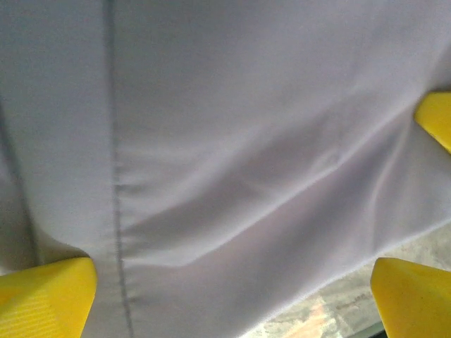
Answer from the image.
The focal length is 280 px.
Operator: Would the gripper still be short of the cloth at [229, 151] after advancing 20 millimetres in the direction it points?
Robot: yes
Operator: Could you tell me the side and height adjustment to line the gripper up with the cloth at [229, 151]?
Robot: 2 millimetres left; 31 millimetres up
